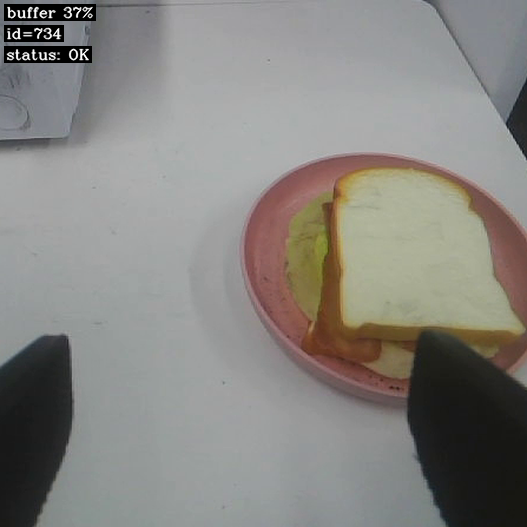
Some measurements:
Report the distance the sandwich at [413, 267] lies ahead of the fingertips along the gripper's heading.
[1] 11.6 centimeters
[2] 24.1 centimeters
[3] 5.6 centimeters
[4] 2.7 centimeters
[2]

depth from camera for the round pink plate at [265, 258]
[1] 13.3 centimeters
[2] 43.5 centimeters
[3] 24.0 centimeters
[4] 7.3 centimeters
[2]

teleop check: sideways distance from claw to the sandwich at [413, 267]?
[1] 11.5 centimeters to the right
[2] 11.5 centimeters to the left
[1]

